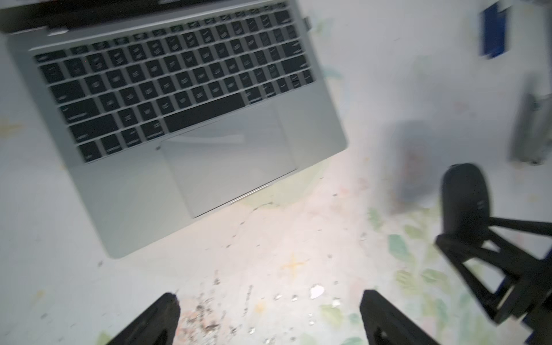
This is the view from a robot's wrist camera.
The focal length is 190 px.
how much the gripper must go left-right, up-down and front-back for touching the laptop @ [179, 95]? (Unit: inches) Answer in a sentence.
The laptop is 4.0 in left, 2.9 in up and 6.8 in forward.
